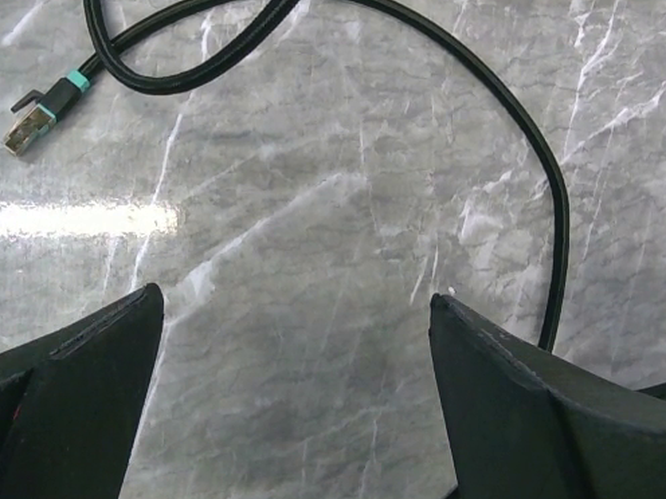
Say how much deeper pixel (351, 336) sits than pixel (259, 39). (Unit: cm)
8.3
is the camera less than 20cm away from pixel (560, 275)
Write 1 for yes and 0 for no.
0
Please tell me the depth of pixel (243, 420) as seen from the camera. (Unit: cm)
23.2
What's the camera depth reading for pixel (277, 323)? (Unit: cm)
23.8
Between pixel (560, 275) and pixel (243, 420), how far is it? (Unit: cm)
17.3
is the camera less than 61cm away from pixel (410, 381)
Write 1 for yes and 0 for no.
1
